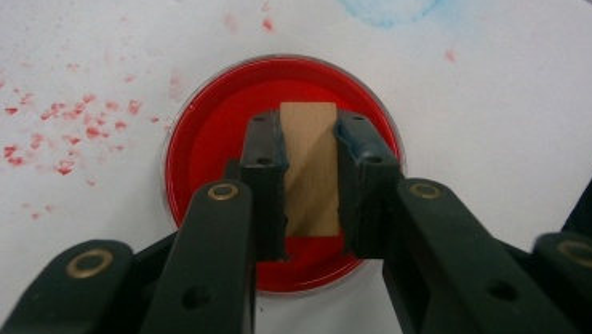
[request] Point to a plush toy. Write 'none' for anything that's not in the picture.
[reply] none
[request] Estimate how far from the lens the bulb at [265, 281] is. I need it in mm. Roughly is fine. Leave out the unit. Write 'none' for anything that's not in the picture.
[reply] none
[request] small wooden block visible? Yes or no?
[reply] Yes.
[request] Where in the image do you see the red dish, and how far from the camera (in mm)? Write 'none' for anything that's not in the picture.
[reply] [213, 131], 114 millimetres
